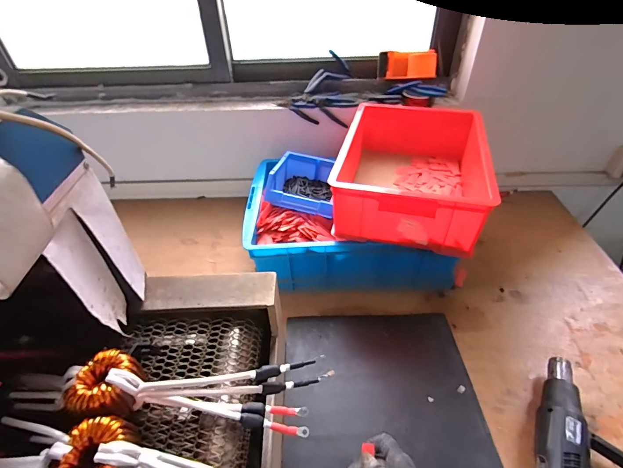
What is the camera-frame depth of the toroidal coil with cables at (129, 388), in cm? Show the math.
Edges: (10, 400), (307, 409)
True span across the line of sight ≈ 38.7 cm
Span in the image = √((307 − 10)² + (409 − 400)²) = 297 px
Focal length ≈ 340 px
Distance = focal length × true span ÷ span in the image = 340 × 38.7 ÷ 297 = 44.3 cm
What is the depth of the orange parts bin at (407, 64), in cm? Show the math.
Edges: (377, 66), (437, 64)
True span across the line of sight ≈ 16.6 cm
Span in the image = √((437 − 377)² + (66 − 64)²) = 60 px
Distance = focal length × true span ÷ span in the image = 340 × 16.6 ÷ 60 = 94.1 cm
